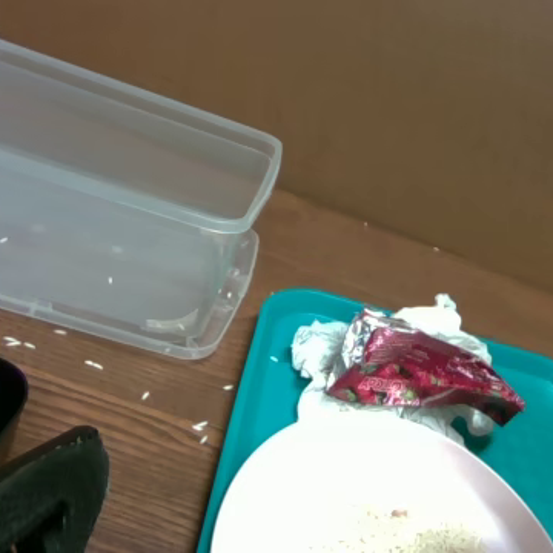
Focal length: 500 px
How far should the end effector advance along its axis to be level with the teal tray at (532, 452)? Use cm. Answer: ~19.9 centimeters
Would a 10 centimeters advance of the TCP along its approach vector fall short of the wrapper at (401, 369)? Answer: yep
so is the wrapper at (401, 369) left of the tool tip or what Answer: nope
